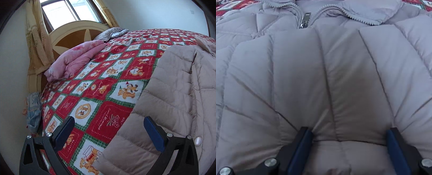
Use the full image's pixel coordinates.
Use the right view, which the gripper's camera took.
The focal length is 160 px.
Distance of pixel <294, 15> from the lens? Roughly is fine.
approx. 10 inches
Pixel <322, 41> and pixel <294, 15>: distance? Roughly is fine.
approx. 5 inches
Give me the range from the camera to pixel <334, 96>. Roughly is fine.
approx. 5 inches
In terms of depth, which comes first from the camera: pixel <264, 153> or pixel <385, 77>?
pixel <264, 153>
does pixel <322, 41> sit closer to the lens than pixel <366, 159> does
no
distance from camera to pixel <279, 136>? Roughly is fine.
approx. 4 inches
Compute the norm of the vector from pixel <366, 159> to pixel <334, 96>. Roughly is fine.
approx. 2 inches
